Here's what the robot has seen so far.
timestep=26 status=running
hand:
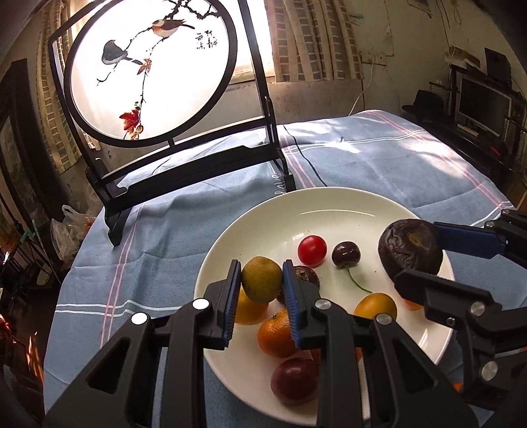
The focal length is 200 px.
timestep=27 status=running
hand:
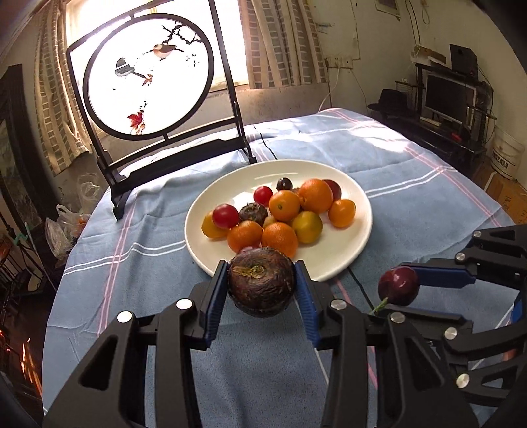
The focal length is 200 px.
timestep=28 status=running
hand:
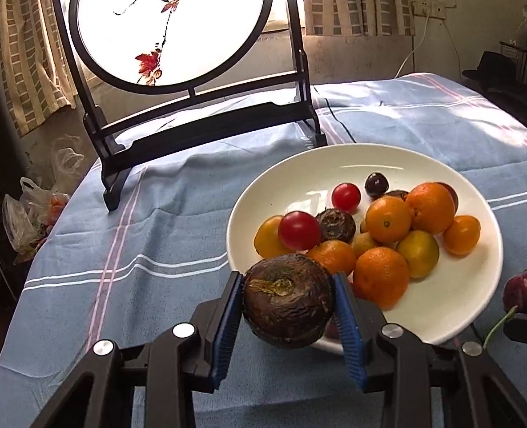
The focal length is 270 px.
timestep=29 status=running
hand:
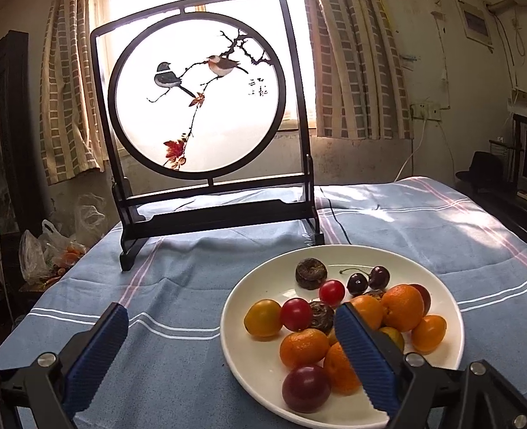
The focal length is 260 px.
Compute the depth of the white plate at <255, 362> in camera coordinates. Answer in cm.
About 20.9 centimeters.
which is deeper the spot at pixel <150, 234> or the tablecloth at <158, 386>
The spot at pixel <150, 234>.
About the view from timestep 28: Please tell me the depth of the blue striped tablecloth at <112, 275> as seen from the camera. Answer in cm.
About 27.1 centimeters.
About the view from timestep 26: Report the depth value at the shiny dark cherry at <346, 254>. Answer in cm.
About 18.3 centimeters.
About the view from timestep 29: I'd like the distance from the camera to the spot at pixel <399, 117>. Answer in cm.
About 88.8 centimeters.
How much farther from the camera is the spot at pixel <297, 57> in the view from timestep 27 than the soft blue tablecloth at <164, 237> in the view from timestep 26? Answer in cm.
47.6 centimeters.
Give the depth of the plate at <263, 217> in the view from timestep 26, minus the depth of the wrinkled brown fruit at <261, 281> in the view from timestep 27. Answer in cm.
14.4 centimeters.
